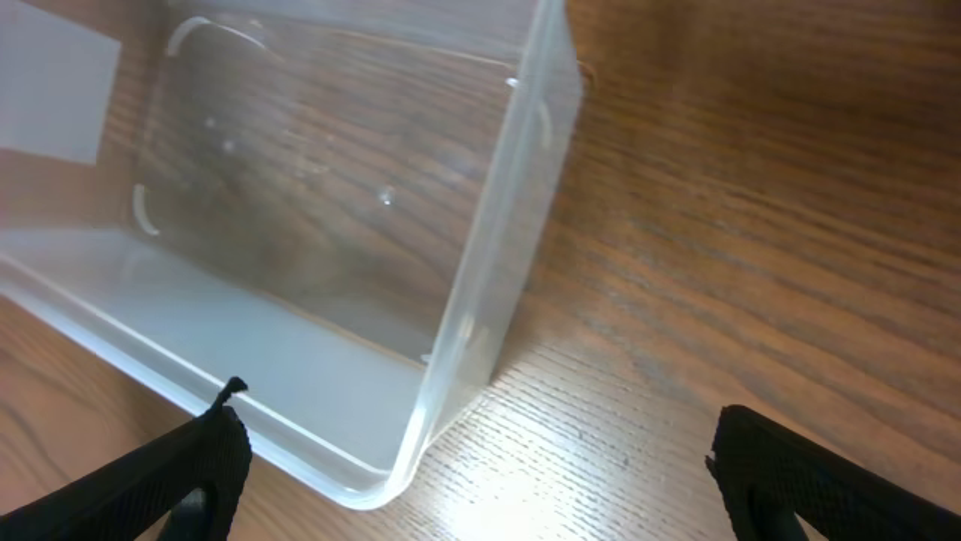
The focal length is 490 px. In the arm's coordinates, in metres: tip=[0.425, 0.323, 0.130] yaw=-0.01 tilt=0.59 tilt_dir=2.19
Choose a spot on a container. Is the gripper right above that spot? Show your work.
Container: at (281, 160)
Where the gripper would land: (588, 356)
Gap right in the picture ≈ -0.180 m
Gap up in the picture ≈ 0.106 m
Picture right, in the arm's axes = (cos(yaw), sin(yaw)) = (cos(-0.01), sin(-0.01)) = (1.000, -0.010)
Picture up, in the arm's axes = (-sin(yaw), cos(yaw)) = (0.010, 1.000)
Move = gap right * picture right + gap up * picture up = -0.180 * (1.000, -0.010) + 0.106 * (0.010, 1.000) = (-0.179, 0.108) m
Target = tip + move = (0.425, 0.323) + (-0.179, 0.108) = (0.246, 0.431) m
Length of the move = sqrt((-0.179)^2 + 0.108^2) = 0.209 m
Lined up (within 0.02 m)? 0.209 >= 0.02, so no
